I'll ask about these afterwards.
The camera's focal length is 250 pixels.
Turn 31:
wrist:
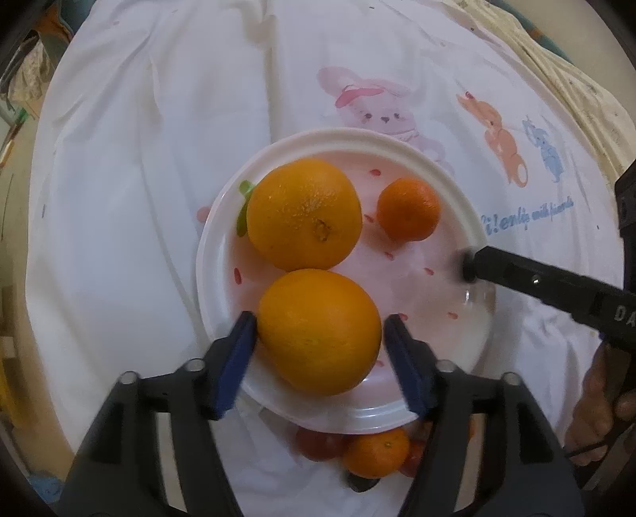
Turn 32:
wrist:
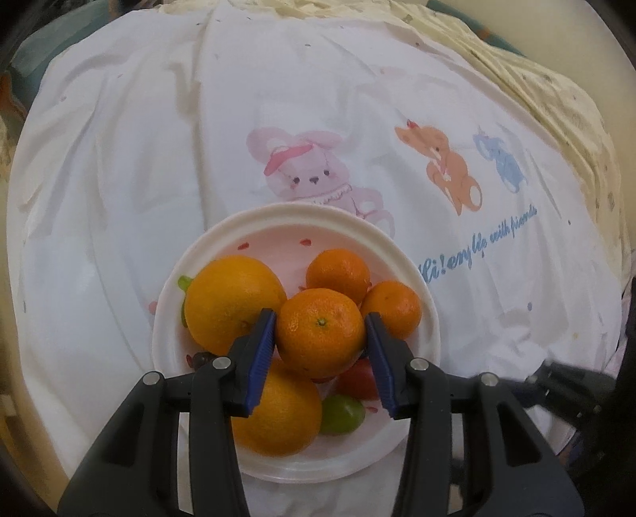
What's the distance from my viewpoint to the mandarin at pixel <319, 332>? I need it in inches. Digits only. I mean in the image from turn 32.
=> 3.9
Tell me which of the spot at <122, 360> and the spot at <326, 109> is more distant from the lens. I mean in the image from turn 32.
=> spot at <326, 109>
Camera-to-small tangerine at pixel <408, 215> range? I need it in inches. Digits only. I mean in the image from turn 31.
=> 5.7
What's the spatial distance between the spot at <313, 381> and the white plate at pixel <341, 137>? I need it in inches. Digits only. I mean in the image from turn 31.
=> 6.1
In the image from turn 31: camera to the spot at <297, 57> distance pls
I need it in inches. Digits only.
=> 7.2
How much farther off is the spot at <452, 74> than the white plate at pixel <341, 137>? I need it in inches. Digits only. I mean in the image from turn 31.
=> 2.7
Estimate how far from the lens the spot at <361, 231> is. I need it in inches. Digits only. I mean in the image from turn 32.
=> 7.3
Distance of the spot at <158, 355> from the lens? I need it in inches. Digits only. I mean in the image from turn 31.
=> 4.3
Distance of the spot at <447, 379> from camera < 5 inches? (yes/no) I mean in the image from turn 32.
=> yes
